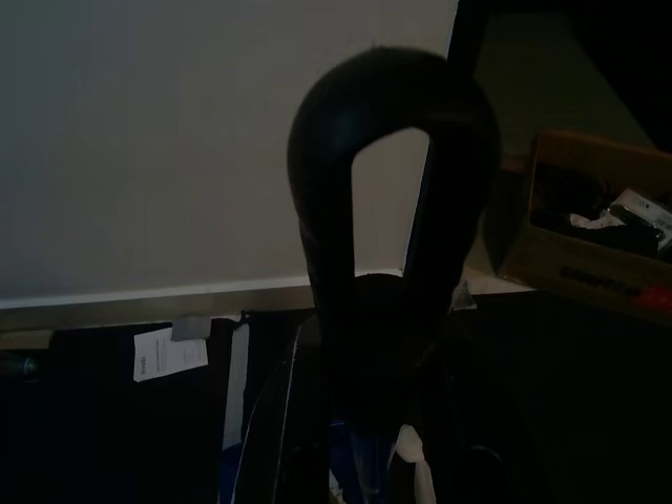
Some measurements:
- camera-to-pixel (158, 81) distance: 17.8 inches
- range pixel (371, 106) to pixel (158, 81): 18.8 inches
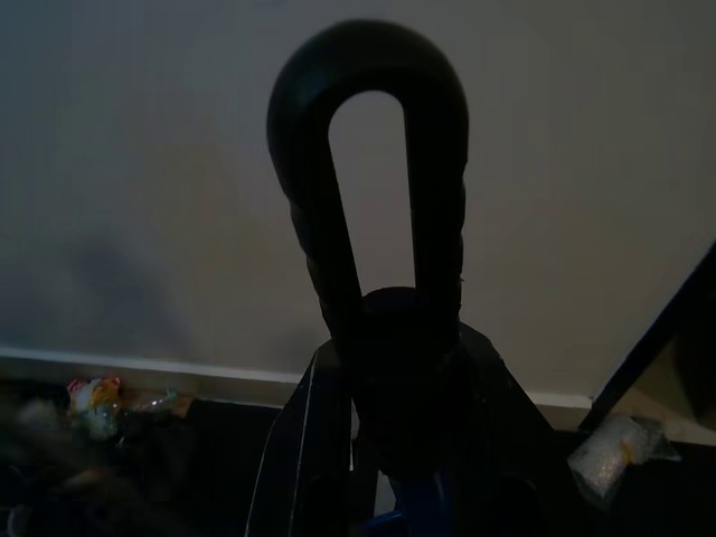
- camera-to-pixel (476, 364) distance: 3.1 inches
- range pixel (100, 365) to pixel (619, 81): 35.0 inches
